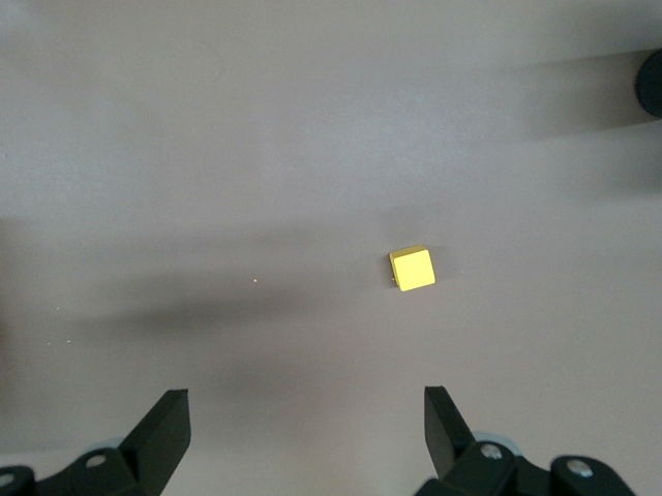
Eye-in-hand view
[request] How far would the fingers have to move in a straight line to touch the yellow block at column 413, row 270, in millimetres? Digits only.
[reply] 410
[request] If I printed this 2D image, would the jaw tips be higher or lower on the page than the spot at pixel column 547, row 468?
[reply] higher
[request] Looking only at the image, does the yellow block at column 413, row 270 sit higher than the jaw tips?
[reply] yes
